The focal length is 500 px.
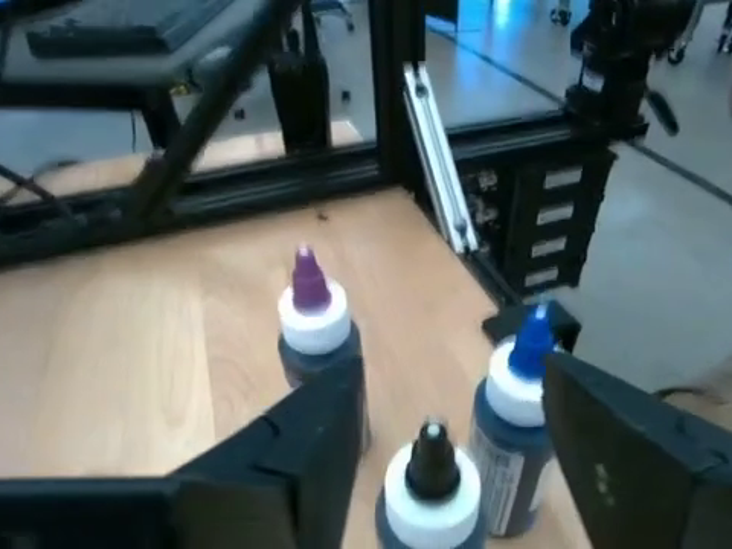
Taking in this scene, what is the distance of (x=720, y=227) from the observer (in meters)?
1.76

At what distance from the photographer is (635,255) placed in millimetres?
1672

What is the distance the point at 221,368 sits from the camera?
302 mm

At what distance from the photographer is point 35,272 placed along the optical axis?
0.39 meters

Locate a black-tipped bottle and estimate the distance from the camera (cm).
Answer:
(429,476), 12.5 cm

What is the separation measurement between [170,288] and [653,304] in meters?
1.53

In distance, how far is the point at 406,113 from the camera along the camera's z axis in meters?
0.41

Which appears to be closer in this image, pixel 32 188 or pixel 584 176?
pixel 32 188

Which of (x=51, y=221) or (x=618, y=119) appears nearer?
(x=51, y=221)

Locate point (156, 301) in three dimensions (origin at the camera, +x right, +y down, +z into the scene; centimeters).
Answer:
(-14.5, 1.9, 35.4)

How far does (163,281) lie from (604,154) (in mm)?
432

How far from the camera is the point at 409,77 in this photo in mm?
391

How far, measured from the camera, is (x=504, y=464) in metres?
0.18

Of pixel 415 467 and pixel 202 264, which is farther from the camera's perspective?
pixel 202 264

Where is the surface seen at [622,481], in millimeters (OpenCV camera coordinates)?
(39, 31, 71)

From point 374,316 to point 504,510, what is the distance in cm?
15.6

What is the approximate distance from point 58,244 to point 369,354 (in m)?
0.27

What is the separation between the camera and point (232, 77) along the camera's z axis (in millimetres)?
367
